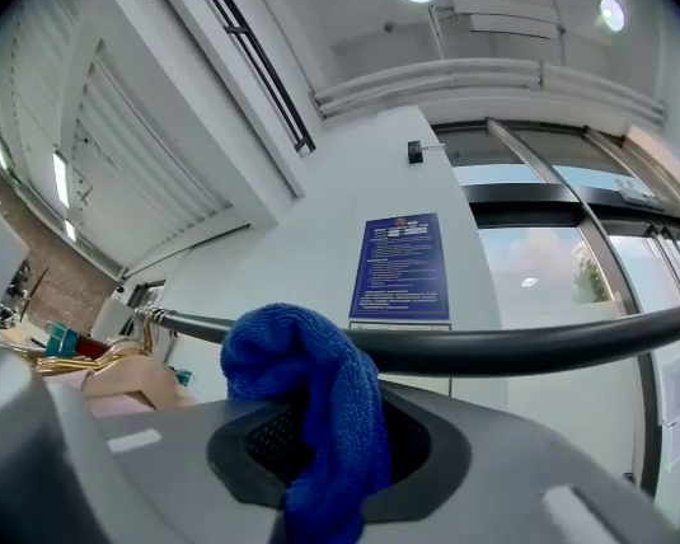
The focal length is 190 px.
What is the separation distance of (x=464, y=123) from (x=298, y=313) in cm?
322.1

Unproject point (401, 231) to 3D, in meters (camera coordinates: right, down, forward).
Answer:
(0.235, -0.157, 0.719)

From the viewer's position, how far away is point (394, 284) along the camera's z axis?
0.595 m

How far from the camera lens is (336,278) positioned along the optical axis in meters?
0.707

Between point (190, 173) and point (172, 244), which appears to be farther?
point (172, 244)

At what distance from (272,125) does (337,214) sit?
73.3cm

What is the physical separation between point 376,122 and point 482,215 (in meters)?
1.602

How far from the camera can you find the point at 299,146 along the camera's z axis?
1.726 m

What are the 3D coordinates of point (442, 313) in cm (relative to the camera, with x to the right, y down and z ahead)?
(28.5, 11.2, 48.2)

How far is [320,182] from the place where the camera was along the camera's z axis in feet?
4.279

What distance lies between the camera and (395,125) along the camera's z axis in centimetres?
157.0

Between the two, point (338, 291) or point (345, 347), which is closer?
point (345, 347)

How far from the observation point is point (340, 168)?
1334 mm

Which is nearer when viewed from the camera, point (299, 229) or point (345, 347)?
point (345, 347)

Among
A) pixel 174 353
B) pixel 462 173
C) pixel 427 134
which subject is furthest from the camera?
pixel 462 173

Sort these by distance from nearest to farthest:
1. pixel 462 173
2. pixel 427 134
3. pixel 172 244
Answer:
pixel 427 134, pixel 462 173, pixel 172 244

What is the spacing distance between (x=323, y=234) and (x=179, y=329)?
77.3 cm

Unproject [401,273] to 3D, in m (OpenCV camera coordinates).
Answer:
(0.199, 0.005, 0.608)

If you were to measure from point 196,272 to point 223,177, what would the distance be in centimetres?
79.9

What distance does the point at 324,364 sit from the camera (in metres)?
0.068

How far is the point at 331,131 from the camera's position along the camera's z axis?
2.221 meters

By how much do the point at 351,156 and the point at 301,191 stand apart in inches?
19.83

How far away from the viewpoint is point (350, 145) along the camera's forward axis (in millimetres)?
1585
